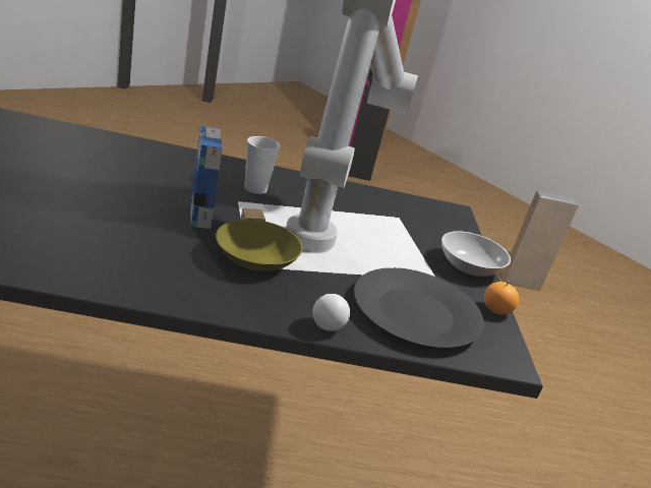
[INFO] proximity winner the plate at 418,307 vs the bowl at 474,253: the plate
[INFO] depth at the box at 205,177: 1.20 meters
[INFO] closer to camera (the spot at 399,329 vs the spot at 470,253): the spot at 399,329
